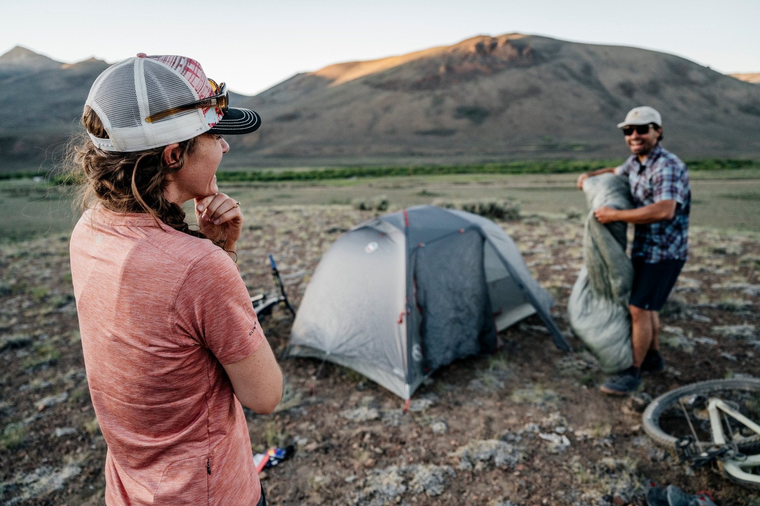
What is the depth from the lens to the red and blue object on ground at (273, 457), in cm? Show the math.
Opposite edges: (254, 464), (294, 446)
Actual size parallel to the image plane ≈ 35.8 cm
Size in the image = sqrt((294 - 254)^2 + (464 - 446)^2) = 44 px
Focal length ≈ 430 px
Depth = focal length * actual size / size in the image = 430 * 35.8 / 44 = 349.9 cm
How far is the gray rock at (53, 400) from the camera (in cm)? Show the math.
Opposite edges: (36, 406), (68, 393)
Actual size parallel to the image plane ≈ 36.9 cm
Size in the image = sqrt((68 - 36)^2 + (406 - 393)^2) = 35 px
Depth = focal length * actual size / size in the image = 430 * 36.9 / 35 = 453.3 cm
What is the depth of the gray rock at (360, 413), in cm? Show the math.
Opposite edges: (342, 416), (378, 410)
Actual size parallel to the image plane ≈ 35.5 cm
Size in the image = sqrt((378 - 342)^2 + (416 - 410)^2) = 36 px
Depth = focal length * actual size / size in the image = 430 * 35.5 / 36 = 424.0 cm
